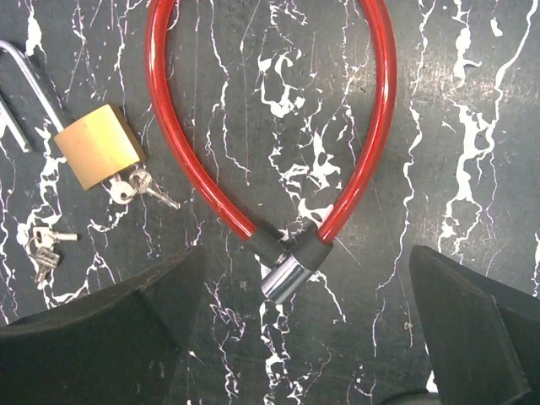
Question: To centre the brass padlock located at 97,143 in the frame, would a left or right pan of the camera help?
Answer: left

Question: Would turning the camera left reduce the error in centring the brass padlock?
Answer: yes

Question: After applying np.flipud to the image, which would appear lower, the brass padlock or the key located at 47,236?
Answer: the brass padlock

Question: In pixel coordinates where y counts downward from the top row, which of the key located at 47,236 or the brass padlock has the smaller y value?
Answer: the brass padlock

